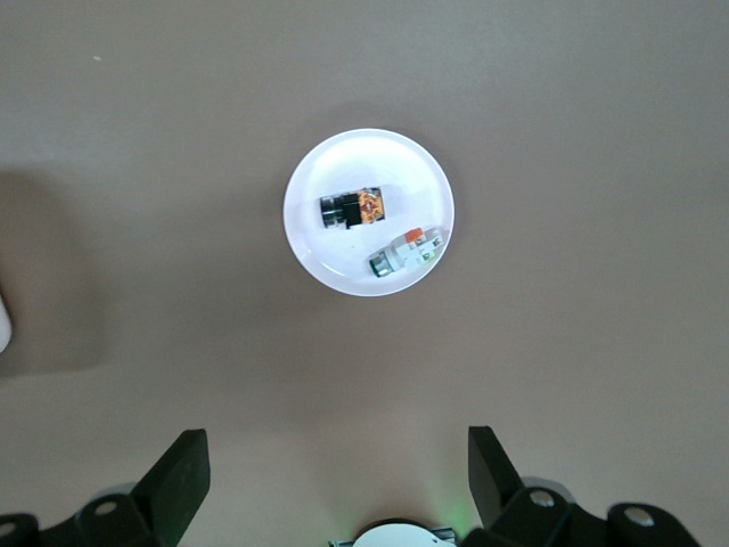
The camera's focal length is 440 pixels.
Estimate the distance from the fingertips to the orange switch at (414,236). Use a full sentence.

Distance from the claw tips to the orange switch at (414,236) is estimated at 350 millimetres.

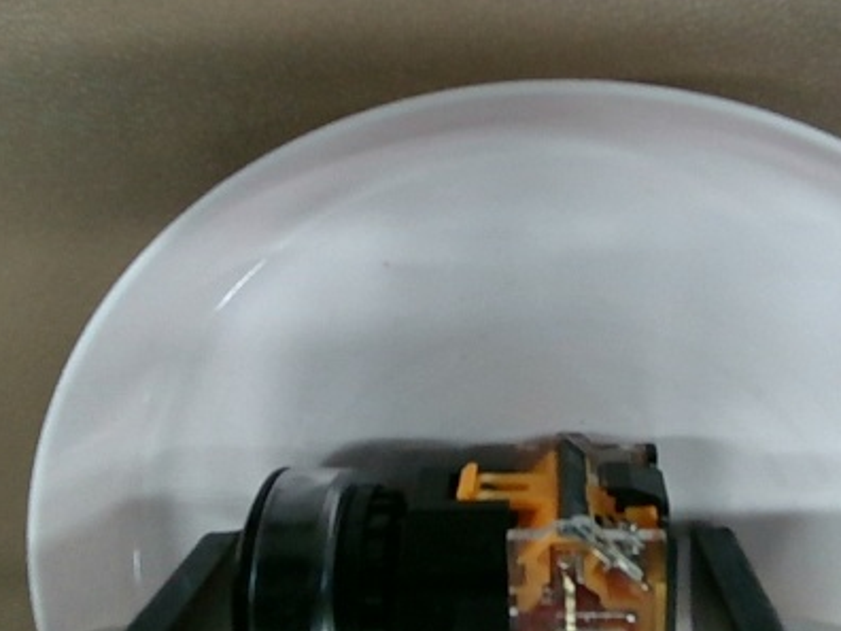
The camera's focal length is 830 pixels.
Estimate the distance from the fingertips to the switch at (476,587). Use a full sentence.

Distance from the claw tips to the switch at (476,587) is estimated at 35 millimetres.

